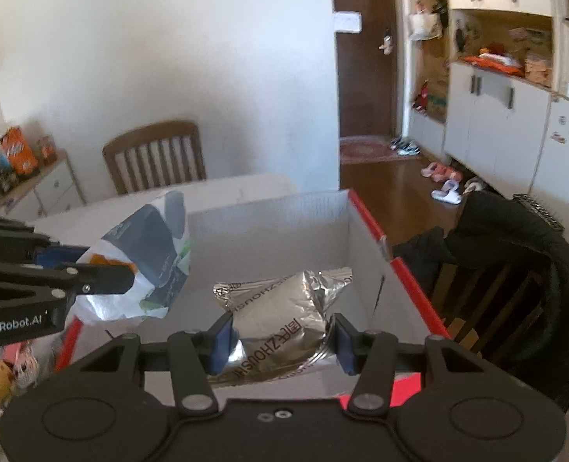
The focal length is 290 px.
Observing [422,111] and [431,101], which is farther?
[422,111]

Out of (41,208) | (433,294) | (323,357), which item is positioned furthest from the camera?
(41,208)

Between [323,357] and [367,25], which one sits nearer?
[323,357]

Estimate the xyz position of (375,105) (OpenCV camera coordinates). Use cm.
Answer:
(93.0, -131.4, 270.8)

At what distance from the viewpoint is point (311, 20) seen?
943 mm

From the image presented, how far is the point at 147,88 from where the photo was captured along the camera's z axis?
1.013 meters

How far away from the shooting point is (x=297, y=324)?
0.398ft

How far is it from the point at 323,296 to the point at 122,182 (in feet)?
4.286

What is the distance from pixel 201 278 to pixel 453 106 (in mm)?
2355

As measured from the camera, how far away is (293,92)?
112.7cm

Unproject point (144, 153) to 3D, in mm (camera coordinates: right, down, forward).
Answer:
(-624, -356, 1166)

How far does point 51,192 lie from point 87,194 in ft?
0.891

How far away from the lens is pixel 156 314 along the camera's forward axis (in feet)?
0.613

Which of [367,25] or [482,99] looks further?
[367,25]

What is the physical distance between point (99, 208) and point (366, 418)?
2.321 feet

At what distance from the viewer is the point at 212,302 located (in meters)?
0.338

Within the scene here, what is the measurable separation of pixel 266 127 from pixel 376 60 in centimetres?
201.0

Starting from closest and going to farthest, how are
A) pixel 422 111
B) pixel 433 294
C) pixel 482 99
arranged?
pixel 433 294 → pixel 482 99 → pixel 422 111

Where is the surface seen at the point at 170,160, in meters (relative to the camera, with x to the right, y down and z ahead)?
(-0.505, -0.320, 1.203)

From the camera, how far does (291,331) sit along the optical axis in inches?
4.74

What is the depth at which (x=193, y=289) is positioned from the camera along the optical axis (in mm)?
353

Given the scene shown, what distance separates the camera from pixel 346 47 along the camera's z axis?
91.42 inches

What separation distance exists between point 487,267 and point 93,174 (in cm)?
154.2
